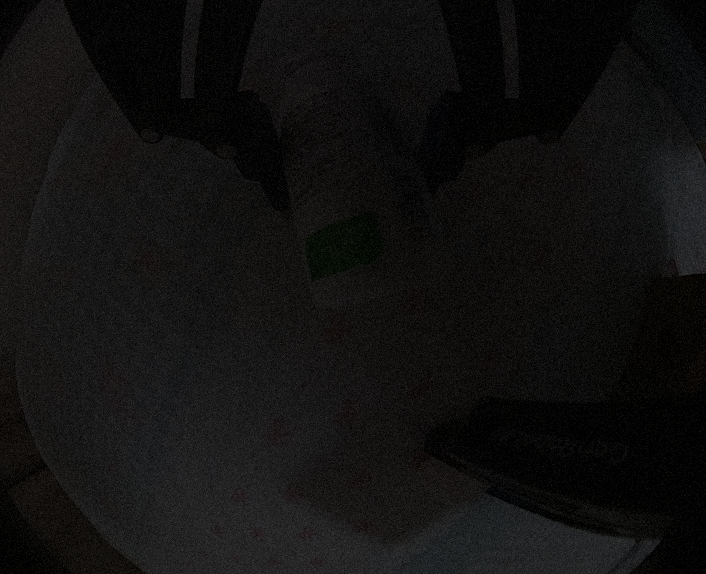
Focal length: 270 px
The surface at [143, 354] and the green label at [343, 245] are 4.9 in apart.
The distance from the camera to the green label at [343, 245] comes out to 3.0 in.
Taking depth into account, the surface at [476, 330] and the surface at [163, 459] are 7.6 in apart.
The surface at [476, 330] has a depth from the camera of 4.2 in.
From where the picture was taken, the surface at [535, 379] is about 4.1 in away.
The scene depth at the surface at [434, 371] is 4.2 in.
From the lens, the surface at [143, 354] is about 4.2 in away.
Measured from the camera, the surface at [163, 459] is 4.1 in away.
